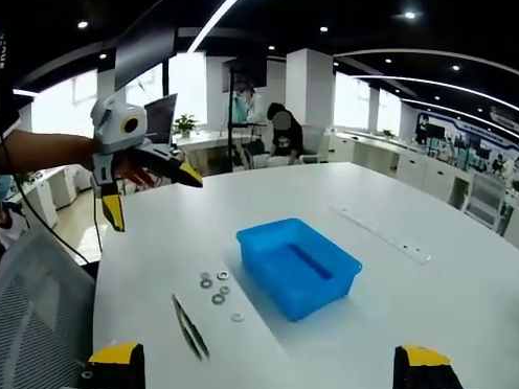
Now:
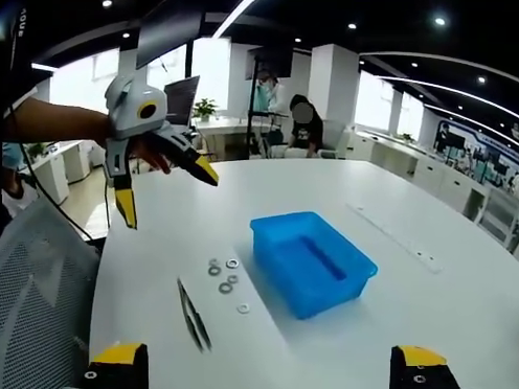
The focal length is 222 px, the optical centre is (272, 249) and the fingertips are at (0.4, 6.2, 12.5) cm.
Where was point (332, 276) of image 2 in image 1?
[320, 277]
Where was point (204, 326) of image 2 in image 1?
[201, 336]
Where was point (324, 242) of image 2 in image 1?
[310, 246]
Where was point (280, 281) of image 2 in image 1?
[270, 287]
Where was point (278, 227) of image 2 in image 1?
[264, 236]
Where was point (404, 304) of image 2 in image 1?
[394, 298]
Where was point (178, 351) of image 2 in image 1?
[176, 362]
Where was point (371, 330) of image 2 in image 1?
[364, 327]
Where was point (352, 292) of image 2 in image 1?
[340, 290]
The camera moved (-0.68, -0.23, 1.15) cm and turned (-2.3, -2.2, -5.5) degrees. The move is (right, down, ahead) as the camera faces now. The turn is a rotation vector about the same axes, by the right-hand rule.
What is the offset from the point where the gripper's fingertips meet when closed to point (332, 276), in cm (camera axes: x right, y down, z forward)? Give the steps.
Match in image 1: (320, 277)
Lens distortion: small
Without the rotation = (320, 277) rotated by (2.3, 2.2, 5.5) degrees = (326, 273)
Shift in x = 326 - 332 = -6 px, too small to triangulate
Depth by eye ≈ 32.6 cm
Right of the camera ≈ 9.1 cm
Down from the camera ≈ 4.1 cm
Offset = (right, down, depth) - fingertips = (9.1, 4.1, 32.6) - (0.4, 6.2, 12.5) = (8.7, -2.1, 20.1) cm
Between the fingers? no
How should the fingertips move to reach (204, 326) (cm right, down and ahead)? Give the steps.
Match in image 1: (201, 336)
Lens distortion: too large to triangulate
Depth by eye ≈ 24.0 cm
Right of the camera ≈ -7.9 cm
Down from the camera ≈ 9.0 cm
Offset = (right, down, depth) - fingertips = (-7.9, 9.0, 24.0) - (0.4, 6.2, 12.5) = (-8.3, 2.8, 11.5) cm
Between the fingers? no
